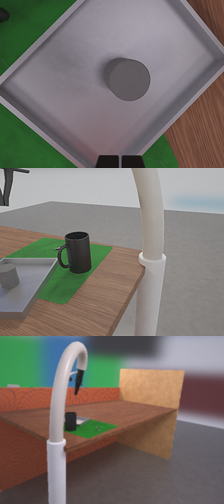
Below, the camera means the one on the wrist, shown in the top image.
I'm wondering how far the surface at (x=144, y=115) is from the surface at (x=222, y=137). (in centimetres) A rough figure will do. About 13 cm, straight-line.
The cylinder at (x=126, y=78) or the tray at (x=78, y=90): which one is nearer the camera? The cylinder is the nearer one.
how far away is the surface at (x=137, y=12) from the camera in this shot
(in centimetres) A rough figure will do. Depth: 30 cm.
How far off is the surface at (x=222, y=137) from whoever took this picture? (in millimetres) Somewhere near 355 mm.
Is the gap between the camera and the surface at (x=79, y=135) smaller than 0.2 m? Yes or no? no
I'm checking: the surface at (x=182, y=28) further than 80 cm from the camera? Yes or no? no
